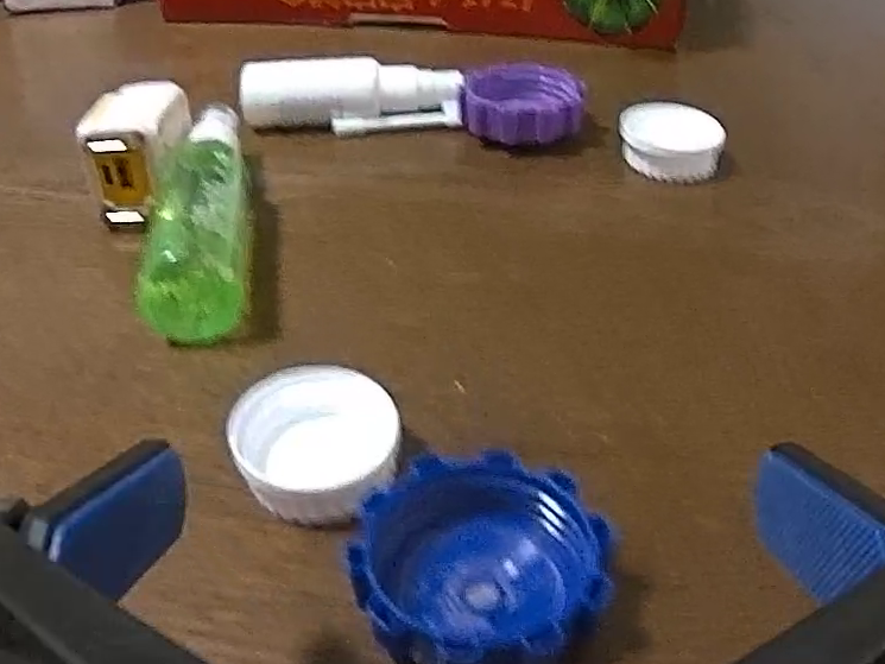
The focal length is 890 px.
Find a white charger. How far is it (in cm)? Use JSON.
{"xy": [130, 143], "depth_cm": 30.3}
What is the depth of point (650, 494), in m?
0.210
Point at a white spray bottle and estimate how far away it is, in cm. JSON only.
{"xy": [339, 90], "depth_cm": 37.4}
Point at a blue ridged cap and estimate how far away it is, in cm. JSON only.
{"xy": [484, 566], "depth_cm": 17.9}
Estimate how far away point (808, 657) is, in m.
0.062
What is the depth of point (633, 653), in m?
0.171
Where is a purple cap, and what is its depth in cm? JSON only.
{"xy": [524, 101], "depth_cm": 38.3}
